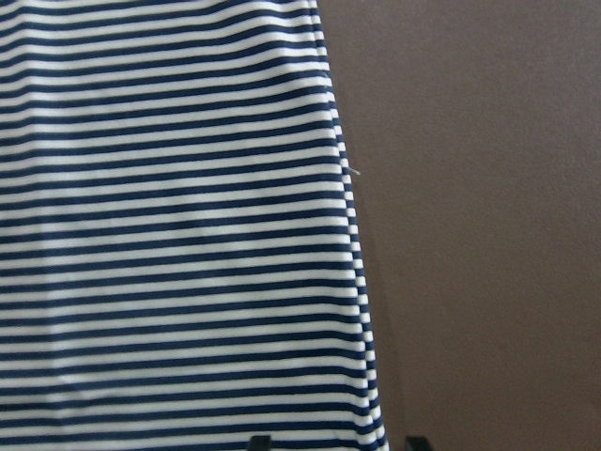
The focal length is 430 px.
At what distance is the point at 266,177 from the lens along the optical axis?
16.3cm

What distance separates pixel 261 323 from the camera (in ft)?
0.52

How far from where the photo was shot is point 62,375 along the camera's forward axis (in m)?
0.16

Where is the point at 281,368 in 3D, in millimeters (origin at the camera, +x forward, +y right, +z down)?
(156, -7, 52)

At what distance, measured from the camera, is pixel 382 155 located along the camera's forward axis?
16.6cm

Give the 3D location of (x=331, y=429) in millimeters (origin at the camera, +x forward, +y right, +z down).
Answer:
(152, 10, 72)

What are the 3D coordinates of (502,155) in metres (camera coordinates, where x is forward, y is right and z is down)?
(0.165, 0.076, -0.026)

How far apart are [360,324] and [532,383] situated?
2.66 inches

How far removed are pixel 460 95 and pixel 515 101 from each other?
2.1cm

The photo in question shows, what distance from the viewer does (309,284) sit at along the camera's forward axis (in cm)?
15.8

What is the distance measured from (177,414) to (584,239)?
163 millimetres

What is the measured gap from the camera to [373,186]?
0.17 m

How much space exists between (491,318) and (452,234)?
3.4 cm

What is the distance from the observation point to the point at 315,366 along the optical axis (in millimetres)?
155

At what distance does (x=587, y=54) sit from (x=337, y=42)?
97mm

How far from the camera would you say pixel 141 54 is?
0.550 feet

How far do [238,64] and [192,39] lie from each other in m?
0.02

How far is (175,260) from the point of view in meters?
0.16
